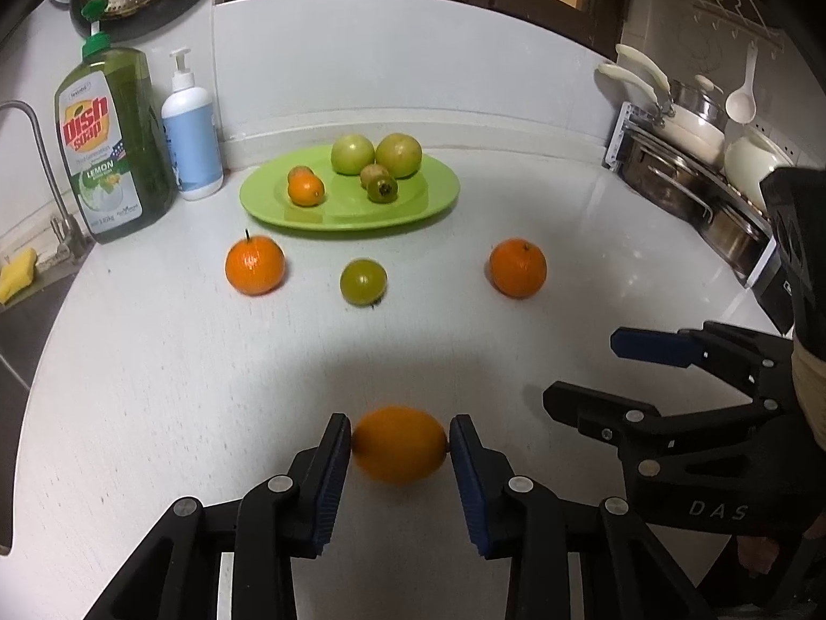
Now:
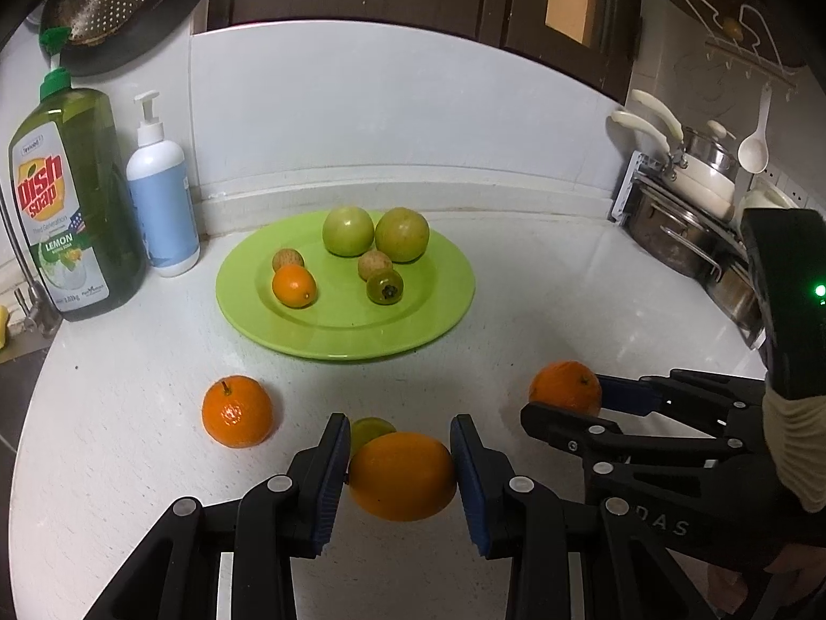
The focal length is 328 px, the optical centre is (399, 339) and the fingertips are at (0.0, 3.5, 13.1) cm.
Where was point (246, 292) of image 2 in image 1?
[265, 197]
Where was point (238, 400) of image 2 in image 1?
[257, 248]
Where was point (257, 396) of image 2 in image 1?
[272, 248]
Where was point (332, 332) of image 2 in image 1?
[337, 219]
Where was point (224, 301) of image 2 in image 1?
[246, 202]
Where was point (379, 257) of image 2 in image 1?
[378, 167]
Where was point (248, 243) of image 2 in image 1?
[266, 167]
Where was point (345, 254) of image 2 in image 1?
[349, 172]
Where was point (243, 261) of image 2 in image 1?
[262, 178]
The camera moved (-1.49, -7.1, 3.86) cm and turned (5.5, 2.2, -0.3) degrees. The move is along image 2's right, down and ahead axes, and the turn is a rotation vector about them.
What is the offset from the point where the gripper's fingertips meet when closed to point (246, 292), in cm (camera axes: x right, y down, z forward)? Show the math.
Match in image 1: (265, 197)
Lens distortion: too large to triangulate
Depth ≈ 24.1 cm
Right of the camera ≈ -12.3 cm
Down from the camera ≈ -3.7 cm
Offset = (right, down, depth) - fingertips = (-12.3, -3.7, 24.1) - (0.0, 3.5, 13.1) = (-12.3, -7.2, 11.0) cm
Between the fingers? no
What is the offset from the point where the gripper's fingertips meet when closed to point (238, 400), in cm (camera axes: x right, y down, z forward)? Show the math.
Match in image 1: (257, 248)
Lens distortion: too large to triangulate
Depth ≈ 15.0 cm
Right of the camera ≈ -8.1 cm
Down from the camera ≈ 3.1 cm
Offset = (right, down, depth) - fingertips = (-8.1, 3.1, 15.0) - (0.0, 3.5, 13.1) = (-8.1, -0.4, 1.9) cm
Between the fingers? no
